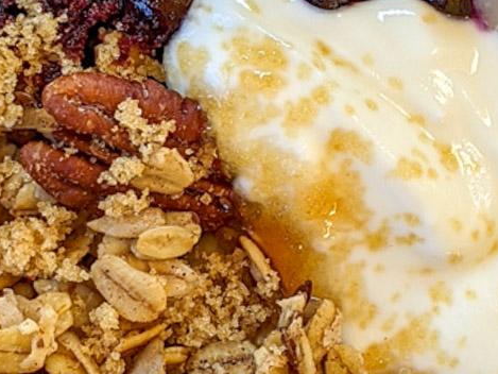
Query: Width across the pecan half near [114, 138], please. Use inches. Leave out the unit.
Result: 0.7
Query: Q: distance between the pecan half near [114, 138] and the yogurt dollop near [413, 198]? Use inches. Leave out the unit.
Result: 1.5
